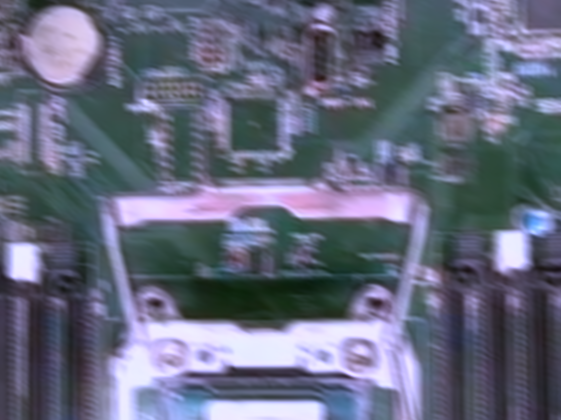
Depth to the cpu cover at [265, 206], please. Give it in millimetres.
212 millimetres

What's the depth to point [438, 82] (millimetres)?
214 millimetres

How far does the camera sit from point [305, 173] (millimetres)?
213 millimetres

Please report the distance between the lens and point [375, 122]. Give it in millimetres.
213 millimetres

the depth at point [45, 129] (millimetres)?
211 millimetres

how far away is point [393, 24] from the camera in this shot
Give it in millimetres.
213 millimetres

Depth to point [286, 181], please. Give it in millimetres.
212 millimetres

